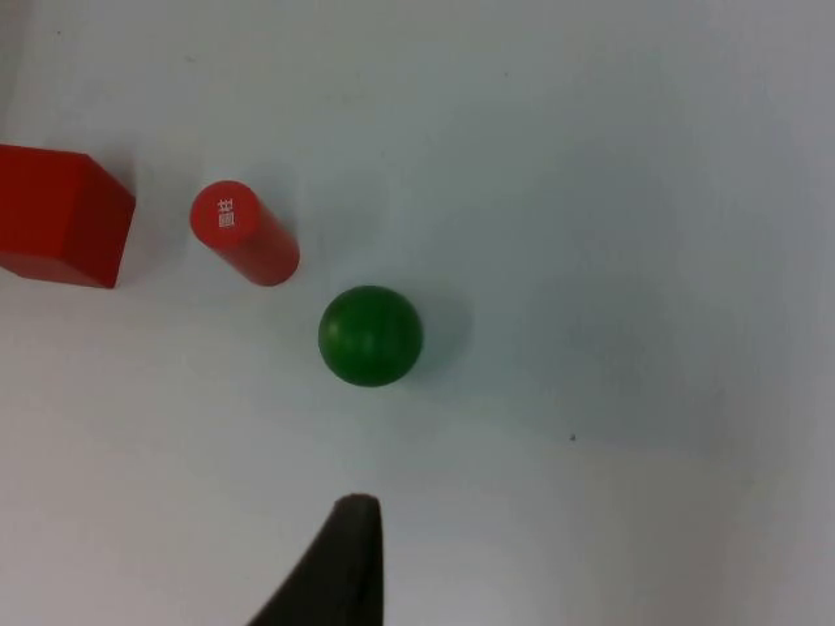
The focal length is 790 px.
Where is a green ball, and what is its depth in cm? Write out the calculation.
Location: (372, 334)
Opposite edges: (318, 336), (423, 336)
Size in the image = 423 − 318 = 105 px
Physical size ≈ 4.4 cm
Depth = focal length × physical size ÷ size in the image = 790 × 4.4 ÷ 105 = 33.1 cm
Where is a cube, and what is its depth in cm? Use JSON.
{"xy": [59, 215], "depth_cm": 33.7}
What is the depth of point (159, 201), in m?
0.388
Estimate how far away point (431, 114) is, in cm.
38.5
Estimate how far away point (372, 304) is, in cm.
32.5
